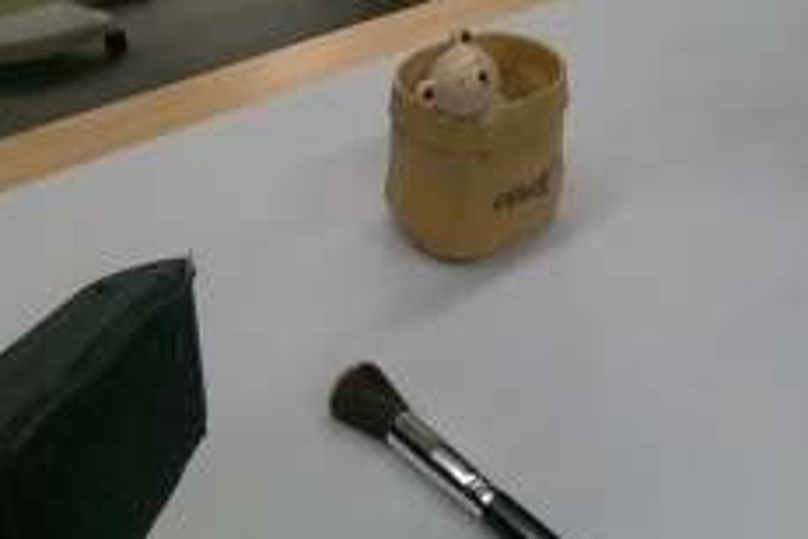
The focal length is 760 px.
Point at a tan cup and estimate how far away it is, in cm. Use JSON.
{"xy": [473, 162], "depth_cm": 31.5}
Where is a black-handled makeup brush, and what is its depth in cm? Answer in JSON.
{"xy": [498, 505], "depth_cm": 24.8}
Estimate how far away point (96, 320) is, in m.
0.077
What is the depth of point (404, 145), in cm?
32.9
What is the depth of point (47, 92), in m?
1.724
